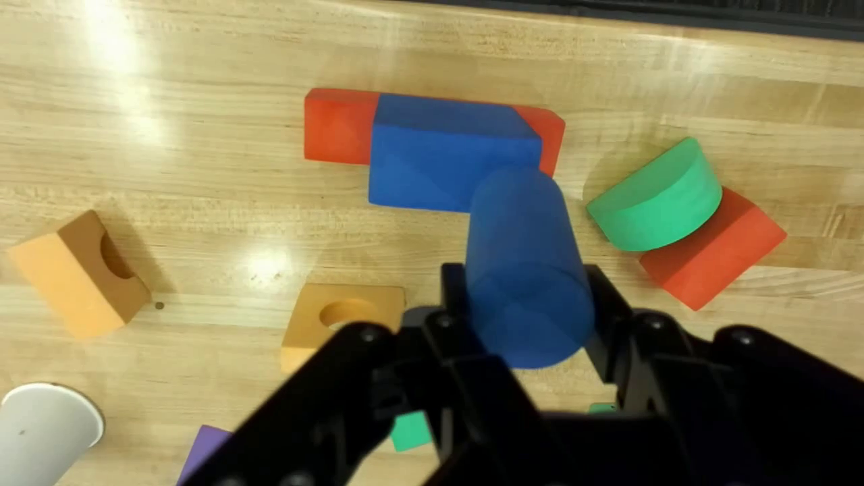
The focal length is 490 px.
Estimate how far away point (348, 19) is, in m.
0.291
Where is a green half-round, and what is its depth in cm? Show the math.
Position in the image: (658, 204)
Opposite edges: (638, 170), (682, 237)
Size in the image = √((682 − 638)² + (237 − 170)²) = 80 px
Actual size ≈ 5.2 cm
Distance = focal length × actual size / size in the image = 490 × 5.2 / 80 = 31.9 cm
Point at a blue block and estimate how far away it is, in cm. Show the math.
Position in the image: (445, 140)
Opposite edges: (371, 148), (538, 164)
Size in the image = √((538 − 371)² + (164 − 148)²) = 168 px
Actual size ≈ 7.2 cm
Distance = focal length × actual size / size in the image = 490 × 7.2 / 168 = 21.0 cm
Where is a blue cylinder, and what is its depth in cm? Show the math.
Position in the image: (529, 291)
Opposite edges: (467, 278), (580, 257)
Size in the image = √((580 − 467)² + (278 − 257)²) = 115 px
Actual size ≈ 3.5 cm
Distance = focal length × actual size / size in the image = 490 × 3.5 / 115 = 14.9 cm
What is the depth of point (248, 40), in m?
0.295
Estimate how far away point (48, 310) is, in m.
0.373
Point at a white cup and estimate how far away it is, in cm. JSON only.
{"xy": [52, 422], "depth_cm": 38.3}
